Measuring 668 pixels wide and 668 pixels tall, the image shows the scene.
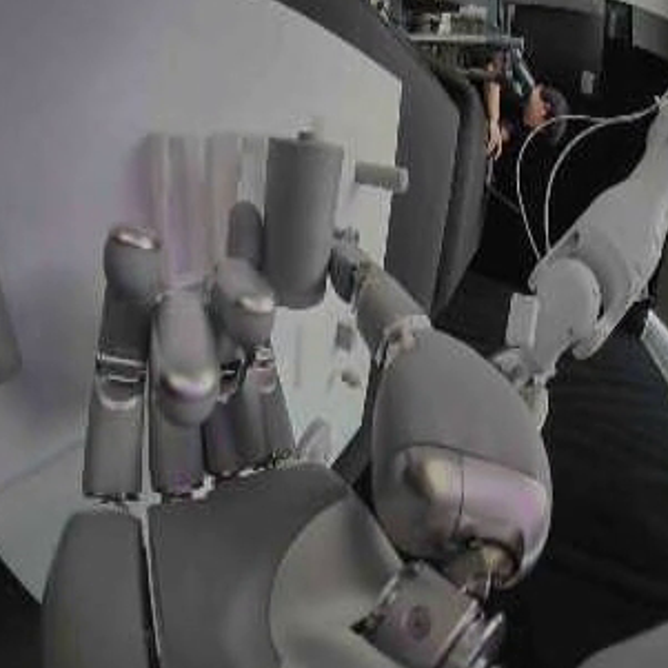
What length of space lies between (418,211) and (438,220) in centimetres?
17.0

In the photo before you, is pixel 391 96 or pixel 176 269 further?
pixel 391 96

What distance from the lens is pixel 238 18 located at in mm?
111

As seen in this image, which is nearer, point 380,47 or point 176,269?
point 176,269

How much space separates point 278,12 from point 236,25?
34 mm

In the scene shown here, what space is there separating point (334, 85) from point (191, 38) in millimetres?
118

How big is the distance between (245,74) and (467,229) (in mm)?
1165

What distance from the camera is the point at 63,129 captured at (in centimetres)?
6.8

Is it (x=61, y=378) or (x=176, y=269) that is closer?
(x=61, y=378)

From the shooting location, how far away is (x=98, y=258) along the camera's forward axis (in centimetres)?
9.6

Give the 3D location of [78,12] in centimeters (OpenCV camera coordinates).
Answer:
(-9.1, -9.2, 5.5)

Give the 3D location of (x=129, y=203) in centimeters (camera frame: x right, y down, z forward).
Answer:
(-8.5, -4.2, 10.1)

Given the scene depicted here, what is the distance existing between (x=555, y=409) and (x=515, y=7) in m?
1.48

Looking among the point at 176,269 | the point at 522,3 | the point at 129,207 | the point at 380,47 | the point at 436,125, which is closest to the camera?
the point at 129,207

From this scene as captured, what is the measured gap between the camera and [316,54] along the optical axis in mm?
164

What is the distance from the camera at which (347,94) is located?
0.20 m

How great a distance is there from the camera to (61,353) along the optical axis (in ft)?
0.30

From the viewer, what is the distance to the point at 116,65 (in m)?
0.08

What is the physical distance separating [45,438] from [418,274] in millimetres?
551

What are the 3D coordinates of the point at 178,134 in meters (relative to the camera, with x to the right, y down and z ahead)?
(-0.069, -0.071, 0.109)

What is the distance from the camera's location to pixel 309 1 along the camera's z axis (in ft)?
0.48

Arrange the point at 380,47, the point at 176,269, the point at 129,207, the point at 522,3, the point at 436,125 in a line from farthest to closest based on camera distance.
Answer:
1. the point at 522,3
2. the point at 436,125
3. the point at 380,47
4. the point at 176,269
5. the point at 129,207

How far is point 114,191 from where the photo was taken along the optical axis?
0.09 meters
